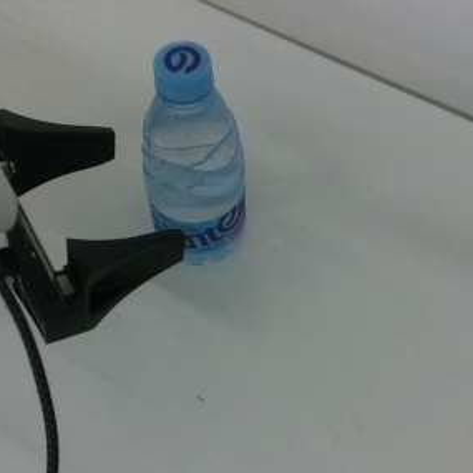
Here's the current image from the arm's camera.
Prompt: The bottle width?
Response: 6.3 cm or so.

